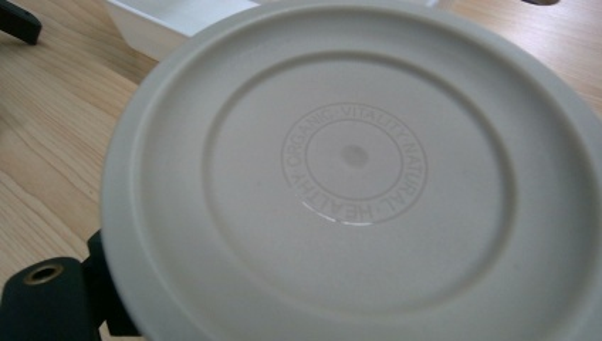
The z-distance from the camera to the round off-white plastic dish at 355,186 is 8.6 cm.
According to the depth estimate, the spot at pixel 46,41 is 26.2 cm from the camera.
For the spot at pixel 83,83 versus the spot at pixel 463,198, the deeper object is the spot at pixel 83,83.
